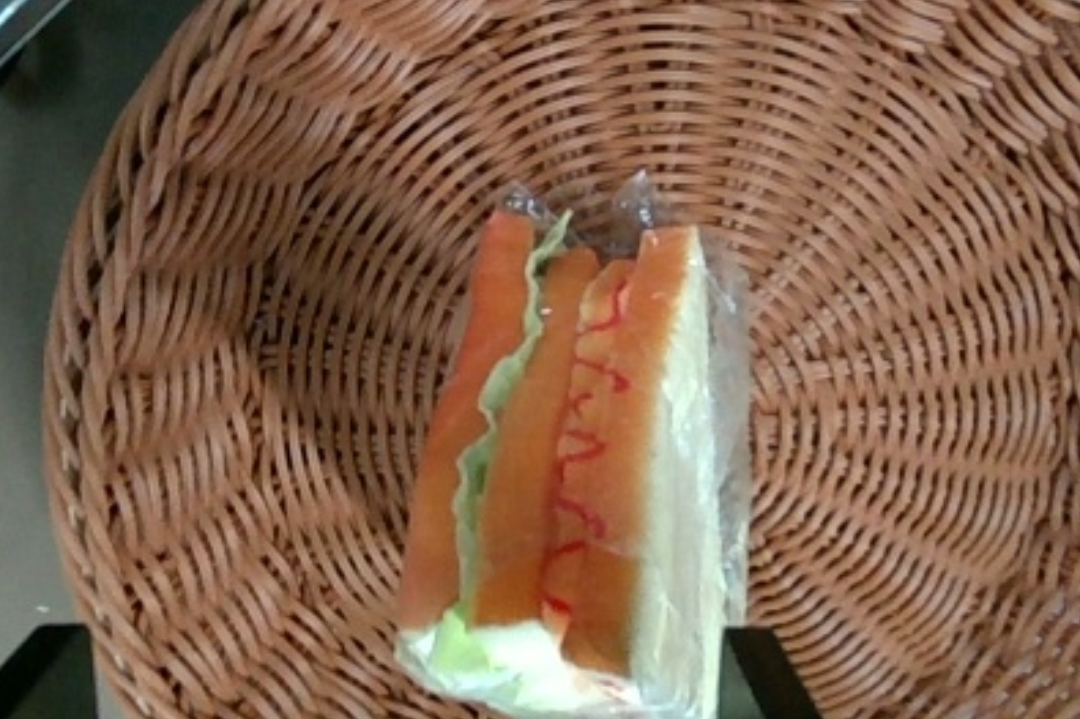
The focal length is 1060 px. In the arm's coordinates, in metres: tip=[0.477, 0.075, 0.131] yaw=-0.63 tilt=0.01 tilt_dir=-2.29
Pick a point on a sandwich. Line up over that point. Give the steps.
Sandwich: at (561, 600)
Spot straight below the gripper: (419, 617)
Offset right in the image ≈ 0.024 m
Offset up in the image ≈ 0.005 m
Image right, in the arm's axes = (cos(yaw), sin(yaw)) = (cos(-0.63), sin(-0.63)) = (0.808, -0.589)
Image up, in the arm's axes = (-sin(yaw), cos(yaw)) = (0.589, 0.808)
Move = offset right × image right + offset up × image up = 0.024 × (0.808, -0.589) + 0.005 × (0.589, 0.808) = (0.022, -0.010) m
Target = tip + move = (0.477, 0.075) + (0.022, -0.010) = (0.499, 0.065) m
Length of the move = √(0.022² + (-0.010)²) = 0.024 m
Lined up to begin with (within 0.02 m)? 0.024 ≥ 0.02, so no
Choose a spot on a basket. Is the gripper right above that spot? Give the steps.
Basket: at (982, 140)
Spot straight below the gripper: (419, 617)
Offset right in the image ≈ 0.137 m
Offset up in the image ≈ 0.072 m
Image right, in the arm's axes = (cos(yaw), sin(yaw)) = (cos(-0.63), sin(-0.63)) = (0.808, -0.589)
Image up, in the arm's axes = (-sin(yaw), cos(yaw)) = (0.589, 0.808)
Move = offset right × image right + offset up × image up = 0.137 × (0.808, -0.589) + 0.072 × (0.589, 0.808) = (0.153, -0.023) m
Target = tip + move = (0.477, 0.075) + (0.153, -0.023) = (0.630, 0.052) m
Length of the move = √(0.153² + (-0.023)²) = 0.155 m
Lined up (within 0.02 m)? 0.155 ≥ 0.02, so no
